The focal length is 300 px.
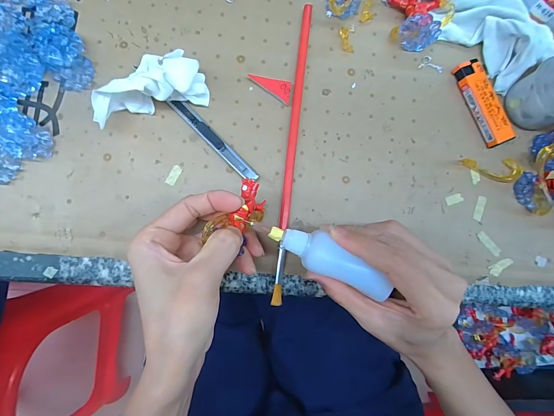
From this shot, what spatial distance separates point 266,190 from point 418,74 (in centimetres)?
18.0

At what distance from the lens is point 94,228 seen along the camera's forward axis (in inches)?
9.45

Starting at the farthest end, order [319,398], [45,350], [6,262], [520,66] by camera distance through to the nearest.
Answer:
1. [45,350]
2. [319,398]
3. [520,66]
4. [6,262]

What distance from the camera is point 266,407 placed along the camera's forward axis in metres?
0.375

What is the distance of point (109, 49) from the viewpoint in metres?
0.256

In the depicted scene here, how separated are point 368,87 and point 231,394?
1.298 feet

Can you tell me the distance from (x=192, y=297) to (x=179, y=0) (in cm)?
25.7

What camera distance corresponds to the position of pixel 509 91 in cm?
28.0

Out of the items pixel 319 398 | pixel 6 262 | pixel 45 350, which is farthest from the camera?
pixel 45 350

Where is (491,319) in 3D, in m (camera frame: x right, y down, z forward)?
(0.362, 0.188, 0.507)

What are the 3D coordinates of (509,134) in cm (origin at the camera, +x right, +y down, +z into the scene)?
(20.6, -6.5, 26.6)

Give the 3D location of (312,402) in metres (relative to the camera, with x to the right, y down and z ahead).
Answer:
(0.042, 0.235, 0.363)

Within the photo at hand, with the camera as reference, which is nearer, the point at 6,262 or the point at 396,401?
the point at 6,262

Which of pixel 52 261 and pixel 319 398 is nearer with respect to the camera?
pixel 52 261

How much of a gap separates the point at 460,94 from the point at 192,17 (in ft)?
0.832

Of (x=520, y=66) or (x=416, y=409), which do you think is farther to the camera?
(x=416, y=409)

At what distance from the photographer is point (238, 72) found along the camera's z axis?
26.3 centimetres

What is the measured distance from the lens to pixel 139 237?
192 mm

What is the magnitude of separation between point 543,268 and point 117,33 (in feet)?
1.400

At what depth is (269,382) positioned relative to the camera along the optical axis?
38.7 cm

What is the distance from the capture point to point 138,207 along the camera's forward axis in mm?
243

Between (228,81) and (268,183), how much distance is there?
96 millimetres

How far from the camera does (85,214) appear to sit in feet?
0.789
